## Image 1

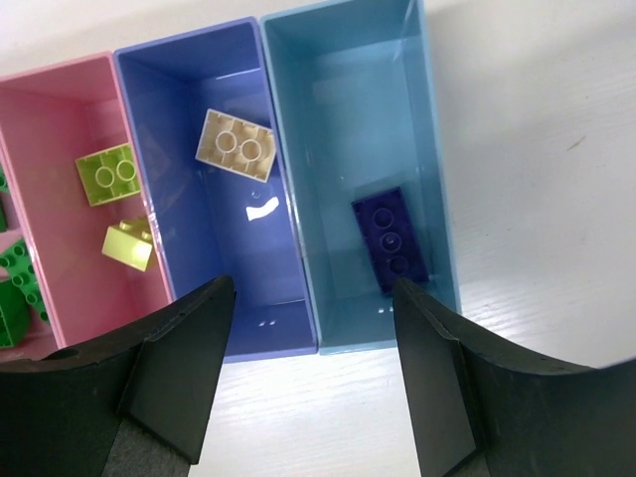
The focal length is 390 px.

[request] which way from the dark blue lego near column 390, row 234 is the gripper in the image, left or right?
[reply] Left.
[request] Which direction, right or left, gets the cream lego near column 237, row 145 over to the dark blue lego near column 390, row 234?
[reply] Right.
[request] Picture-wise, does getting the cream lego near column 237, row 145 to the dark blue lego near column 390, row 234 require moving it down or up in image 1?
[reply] Down.
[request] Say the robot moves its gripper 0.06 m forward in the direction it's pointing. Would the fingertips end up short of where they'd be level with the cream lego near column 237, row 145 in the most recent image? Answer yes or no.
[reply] Yes.
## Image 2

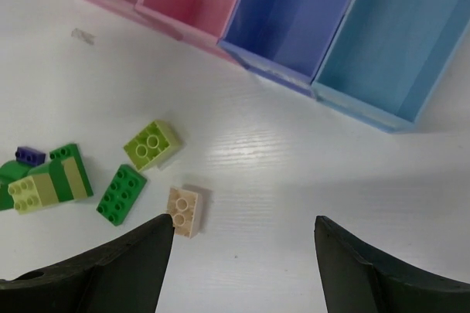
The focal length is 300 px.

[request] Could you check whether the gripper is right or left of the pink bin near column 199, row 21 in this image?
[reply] Right.
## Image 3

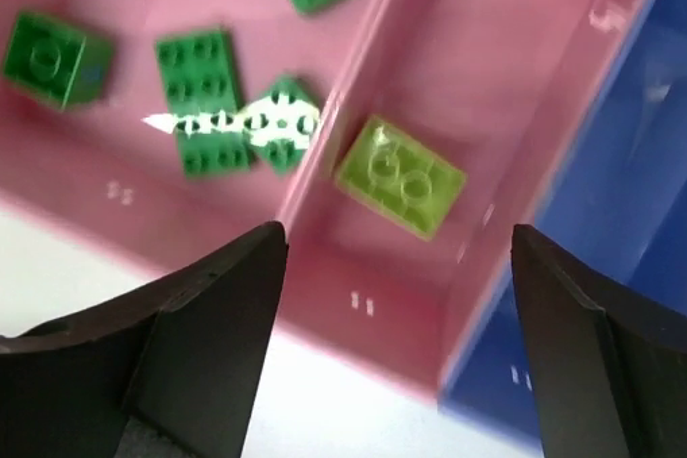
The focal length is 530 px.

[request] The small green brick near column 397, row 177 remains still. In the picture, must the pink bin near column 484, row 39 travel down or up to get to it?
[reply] Down.
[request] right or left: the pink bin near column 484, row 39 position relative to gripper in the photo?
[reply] Right.
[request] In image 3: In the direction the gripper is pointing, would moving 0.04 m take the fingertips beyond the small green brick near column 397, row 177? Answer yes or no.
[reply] No.
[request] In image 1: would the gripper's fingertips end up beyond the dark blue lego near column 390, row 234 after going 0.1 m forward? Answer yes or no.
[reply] Yes.
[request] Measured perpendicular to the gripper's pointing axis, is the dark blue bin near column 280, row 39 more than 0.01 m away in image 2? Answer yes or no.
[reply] Yes.
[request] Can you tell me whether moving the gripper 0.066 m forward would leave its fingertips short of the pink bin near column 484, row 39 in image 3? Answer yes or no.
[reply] Yes.
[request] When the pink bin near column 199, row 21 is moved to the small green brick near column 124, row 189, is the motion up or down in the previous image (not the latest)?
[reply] Down.
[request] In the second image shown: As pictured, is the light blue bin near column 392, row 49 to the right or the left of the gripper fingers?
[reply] Right.
